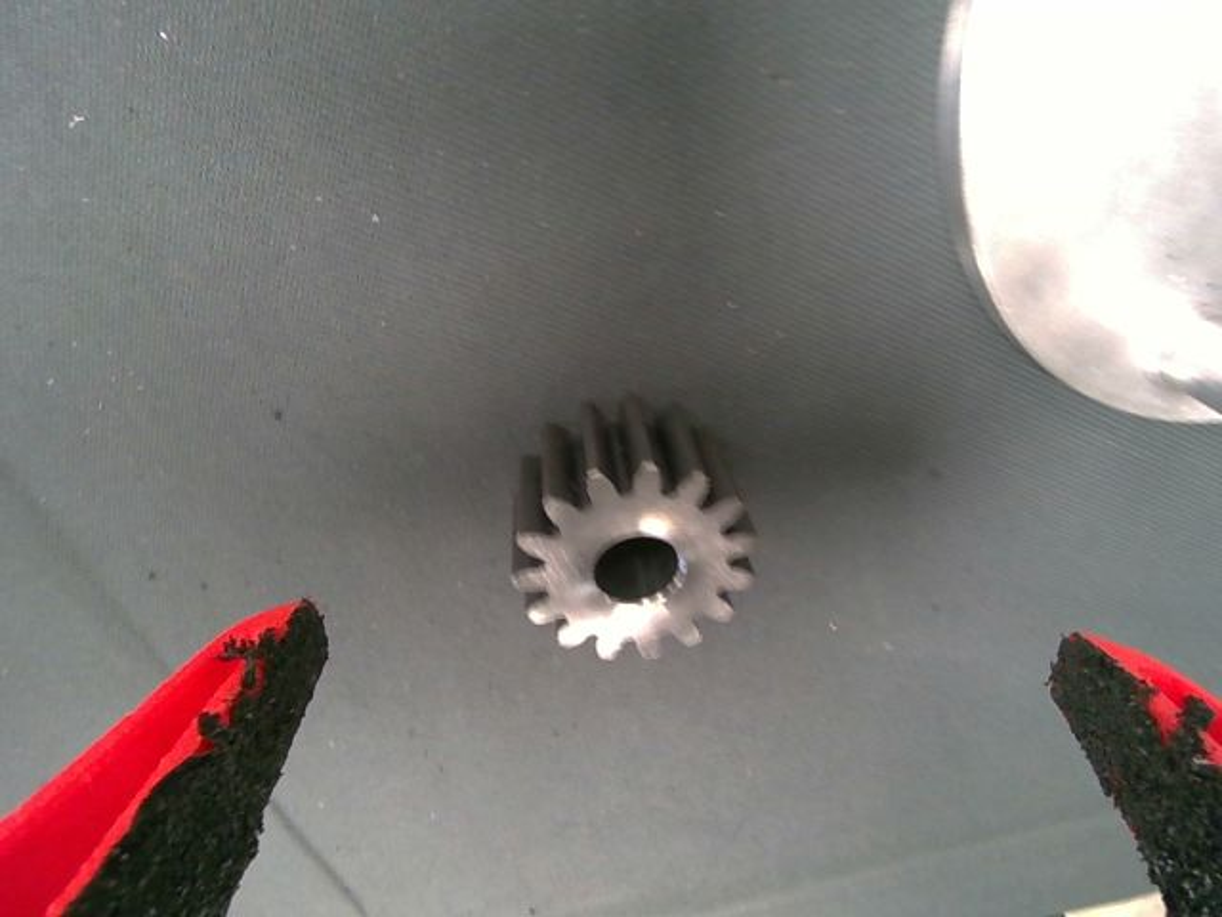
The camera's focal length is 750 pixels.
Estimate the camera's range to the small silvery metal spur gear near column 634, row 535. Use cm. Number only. 12.2
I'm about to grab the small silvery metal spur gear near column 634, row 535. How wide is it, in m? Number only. 0.039
